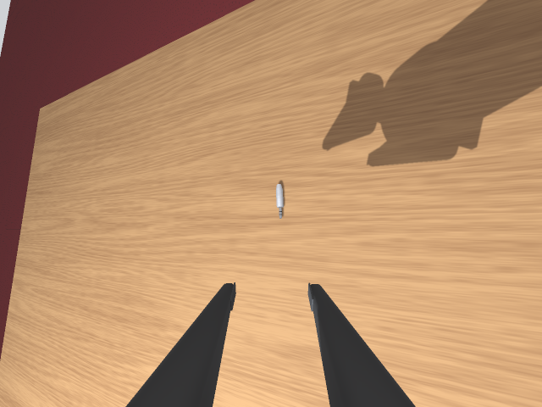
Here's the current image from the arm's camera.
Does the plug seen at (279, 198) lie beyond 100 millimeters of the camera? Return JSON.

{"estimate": true}

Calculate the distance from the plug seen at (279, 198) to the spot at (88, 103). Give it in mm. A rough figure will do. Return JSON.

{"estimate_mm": 561}

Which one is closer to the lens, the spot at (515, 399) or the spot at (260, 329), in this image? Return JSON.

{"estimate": "spot at (515, 399)"}

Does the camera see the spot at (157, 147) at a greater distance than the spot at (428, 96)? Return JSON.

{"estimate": true}

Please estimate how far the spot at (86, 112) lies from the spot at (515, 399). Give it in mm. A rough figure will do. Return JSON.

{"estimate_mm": 807}

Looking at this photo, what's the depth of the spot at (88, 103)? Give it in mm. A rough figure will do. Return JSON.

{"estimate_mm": 569}

